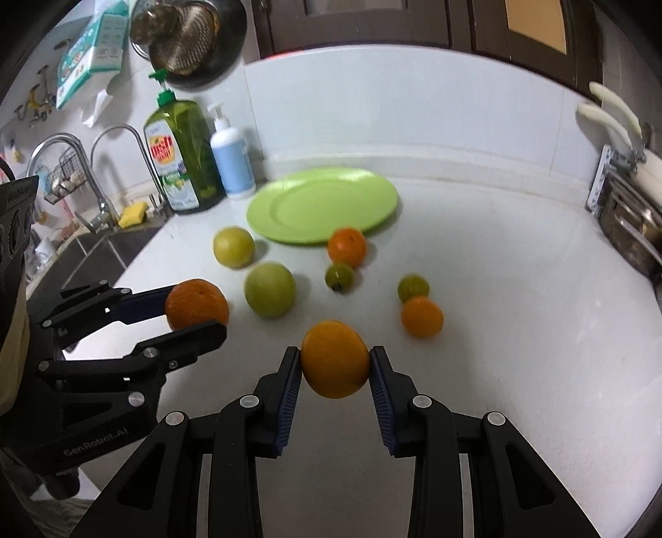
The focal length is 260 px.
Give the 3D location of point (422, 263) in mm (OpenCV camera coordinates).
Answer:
(96, -23, 268)

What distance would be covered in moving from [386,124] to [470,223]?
22.3cm

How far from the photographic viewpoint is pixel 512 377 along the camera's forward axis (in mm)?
165

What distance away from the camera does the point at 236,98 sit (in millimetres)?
357

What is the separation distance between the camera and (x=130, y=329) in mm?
239

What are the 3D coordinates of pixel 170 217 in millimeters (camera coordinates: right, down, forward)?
(-360, -146, 464)

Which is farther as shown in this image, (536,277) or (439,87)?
(439,87)

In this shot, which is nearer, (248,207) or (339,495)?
(339,495)

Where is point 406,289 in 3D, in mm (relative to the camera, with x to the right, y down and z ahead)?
(64, 4, 219)

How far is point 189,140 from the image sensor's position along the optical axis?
0.324 metres

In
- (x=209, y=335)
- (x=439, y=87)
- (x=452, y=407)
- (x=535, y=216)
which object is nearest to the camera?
(x=209, y=335)

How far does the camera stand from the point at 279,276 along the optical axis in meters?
0.218

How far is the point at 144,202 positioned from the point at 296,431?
65.3cm

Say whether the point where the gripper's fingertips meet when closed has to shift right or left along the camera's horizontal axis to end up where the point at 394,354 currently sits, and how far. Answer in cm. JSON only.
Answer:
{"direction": "right", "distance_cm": 4.8}

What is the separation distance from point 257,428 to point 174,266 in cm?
32.8

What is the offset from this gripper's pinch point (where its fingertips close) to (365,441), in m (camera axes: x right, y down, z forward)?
(0.021, 0.072, 0.023)

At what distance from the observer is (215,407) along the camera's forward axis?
0.176 meters

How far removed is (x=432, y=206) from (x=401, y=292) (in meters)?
0.196

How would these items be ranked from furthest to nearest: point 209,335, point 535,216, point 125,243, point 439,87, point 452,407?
1. point 125,243
2. point 535,216
3. point 439,87
4. point 452,407
5. point 209,335

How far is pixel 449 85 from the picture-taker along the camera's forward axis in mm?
291

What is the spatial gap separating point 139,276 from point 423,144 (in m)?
0.521

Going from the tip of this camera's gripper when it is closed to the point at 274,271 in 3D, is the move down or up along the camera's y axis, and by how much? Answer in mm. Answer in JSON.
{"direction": "up", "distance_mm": 48}

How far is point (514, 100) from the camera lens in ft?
0.880

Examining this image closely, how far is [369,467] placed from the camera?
0.139m

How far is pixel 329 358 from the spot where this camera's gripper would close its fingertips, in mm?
25

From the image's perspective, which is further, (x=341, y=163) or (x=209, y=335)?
(x=341, y=163)

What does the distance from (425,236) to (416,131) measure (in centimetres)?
21.9
